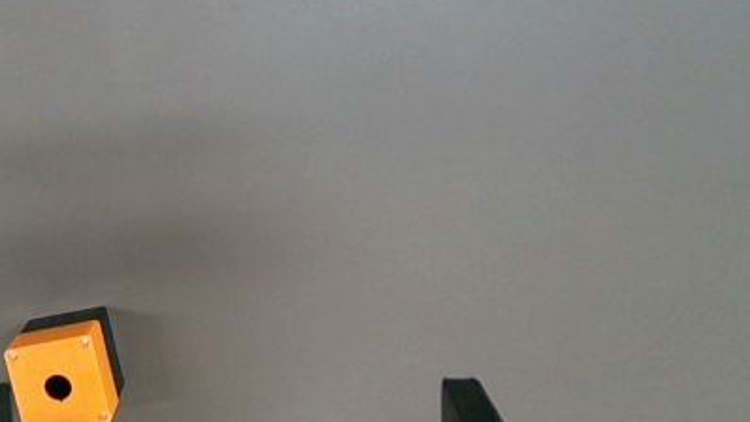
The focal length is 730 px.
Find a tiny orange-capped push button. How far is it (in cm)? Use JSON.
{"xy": [65, 368], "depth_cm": 58.8}
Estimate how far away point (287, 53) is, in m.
0.612
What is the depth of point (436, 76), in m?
0.617
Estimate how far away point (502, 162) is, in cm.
62.8
